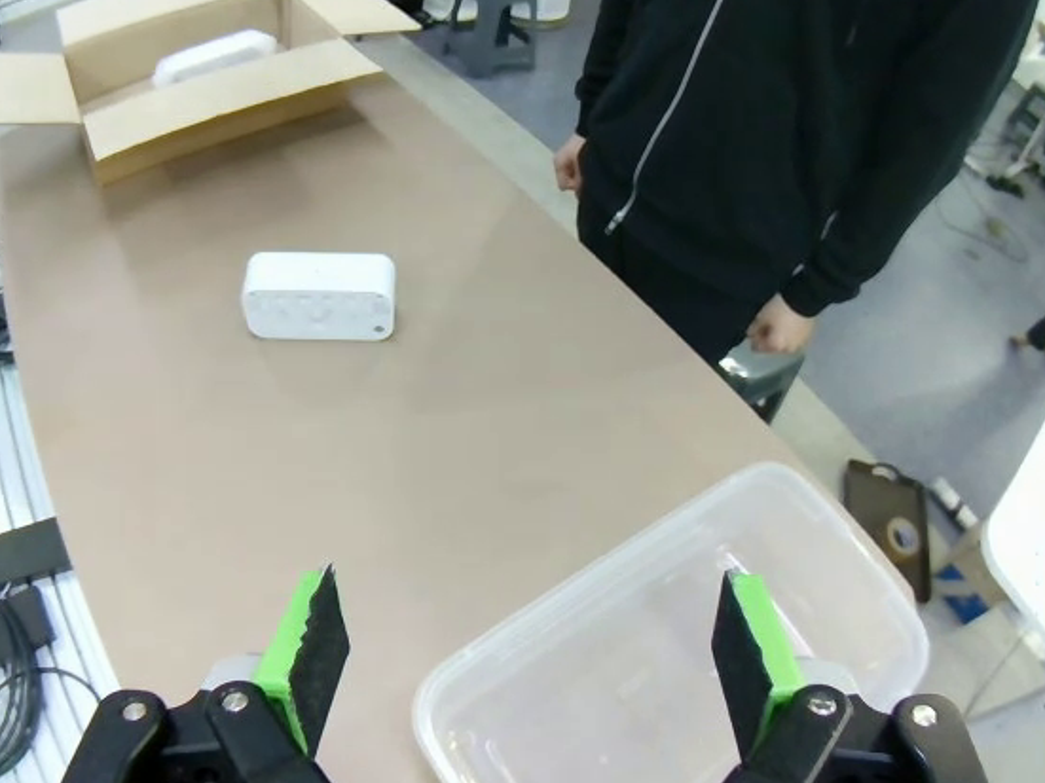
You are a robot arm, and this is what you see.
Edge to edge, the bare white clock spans 3.2 in.
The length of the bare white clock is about 5.4 in.
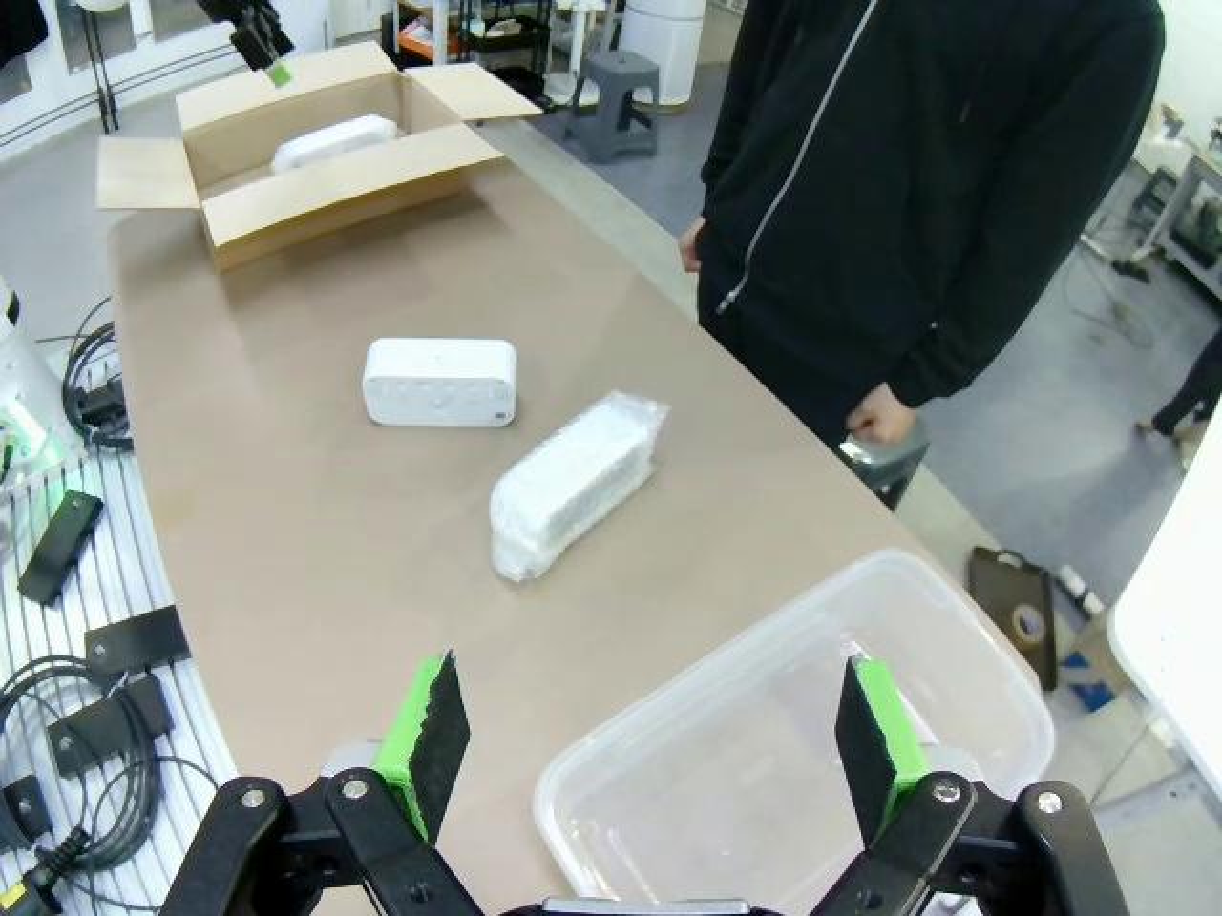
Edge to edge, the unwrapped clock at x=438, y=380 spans 3.2 in.
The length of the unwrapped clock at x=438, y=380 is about 5.4 in.
